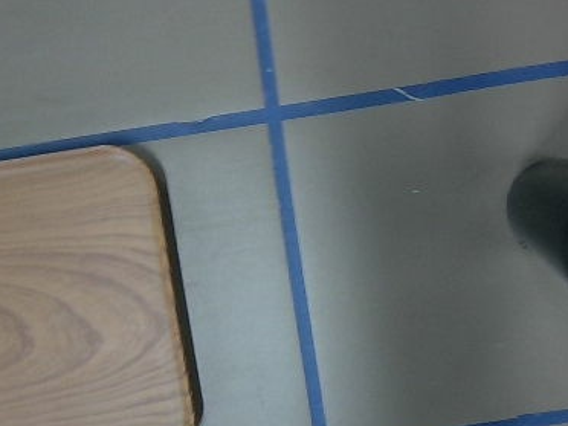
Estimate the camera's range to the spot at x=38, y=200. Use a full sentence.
The distance between the lens and the spot at x=38, y=200 is 49.8 centimetres.
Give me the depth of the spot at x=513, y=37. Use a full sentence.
The photo places the spot at x=513, y=37 at a depth of 45.6 centimetres.
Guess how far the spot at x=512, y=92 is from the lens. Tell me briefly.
The spot at x=512, y=92 sits 46.0 centimetres from the camera.
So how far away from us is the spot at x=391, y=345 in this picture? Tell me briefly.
The spot at x=391, y=345 is at a depth of 48.9 centimetres.
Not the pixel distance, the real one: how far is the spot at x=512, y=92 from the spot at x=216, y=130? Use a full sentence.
Measured point to point, the spot at x=512, y=92 and the spot at x=216, y=130 are 20.1 centimetres apart.
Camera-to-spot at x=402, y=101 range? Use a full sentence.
Measured from the camera, the spot at x=402, y=101 is 46.8 centimetres away.
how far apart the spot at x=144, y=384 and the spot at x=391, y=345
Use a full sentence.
The spot at x=144, y=384 and the spot at x=391, y=345 sit about 17.4 centimetres from each other.
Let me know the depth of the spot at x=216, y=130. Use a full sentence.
The camera is separated from the spot at x=216, y=130 by 48.2 centimetres.
